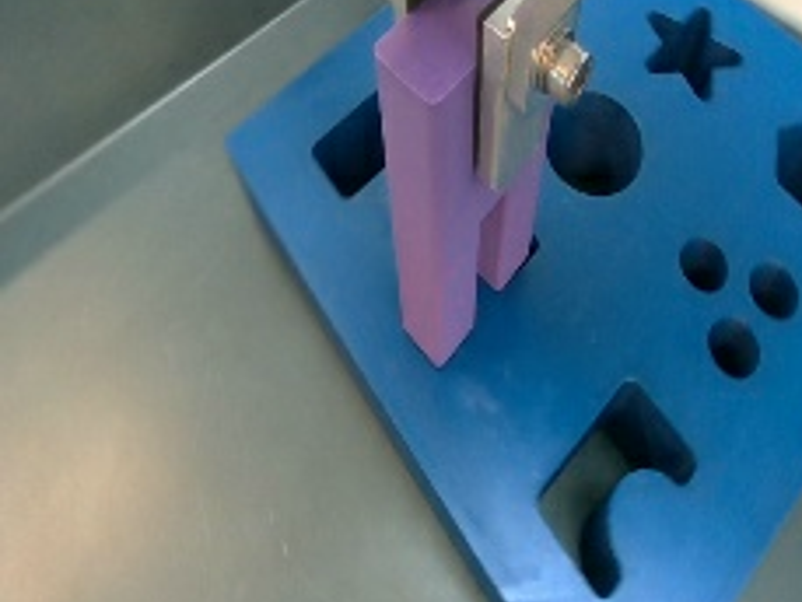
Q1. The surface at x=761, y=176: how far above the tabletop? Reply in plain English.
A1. Its height is 5.0 cm.

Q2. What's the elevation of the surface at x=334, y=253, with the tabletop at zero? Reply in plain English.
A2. It's 5.0 cm up.

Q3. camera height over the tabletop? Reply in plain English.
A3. The camera is at 24.2 cm.

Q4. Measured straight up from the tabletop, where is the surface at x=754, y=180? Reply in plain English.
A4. Its height is 5.0 cm.

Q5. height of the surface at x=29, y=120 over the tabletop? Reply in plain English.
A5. Its height is 2.5 cm.

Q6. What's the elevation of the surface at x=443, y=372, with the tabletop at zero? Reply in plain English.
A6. It's 5.0 cm up.

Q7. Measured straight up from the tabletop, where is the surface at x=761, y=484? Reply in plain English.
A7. Its height is 5.0 cm.

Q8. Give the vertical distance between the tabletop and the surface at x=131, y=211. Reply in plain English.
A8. Its height is 0.0 cm.

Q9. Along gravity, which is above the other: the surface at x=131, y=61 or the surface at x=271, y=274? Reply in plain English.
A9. It's the surface at x=131, y=61.

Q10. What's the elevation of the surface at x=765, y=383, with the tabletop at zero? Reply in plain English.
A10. Its height is 5.0 cm.

